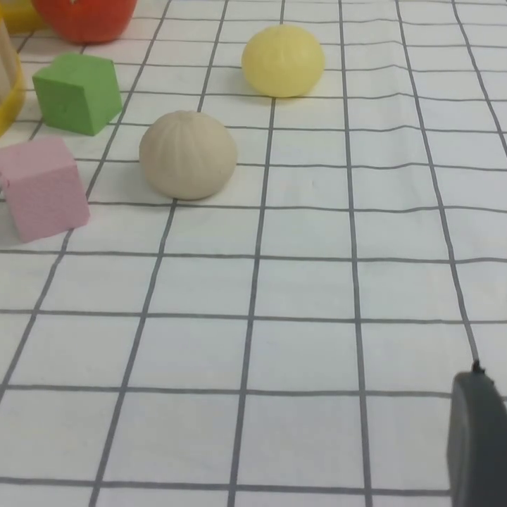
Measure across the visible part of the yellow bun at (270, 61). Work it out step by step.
Real size ≈ 5.4 cm
Edges: (241, 61), (324, 61)
Size in pixels = 324 - 241 = 83 px
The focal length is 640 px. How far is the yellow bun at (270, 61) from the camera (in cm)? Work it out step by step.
Depth = focal length * real size / size in pixels = 640 * 5.4 / 83 = 41.6 cm
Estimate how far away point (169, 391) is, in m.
0.259
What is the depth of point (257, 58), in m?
0.411
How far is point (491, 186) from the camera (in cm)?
36.0
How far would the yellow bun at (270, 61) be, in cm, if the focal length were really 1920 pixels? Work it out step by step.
Depth = focal length * real size / size in pixels = 1920 * 5.4 / 83 = 124.9 cm
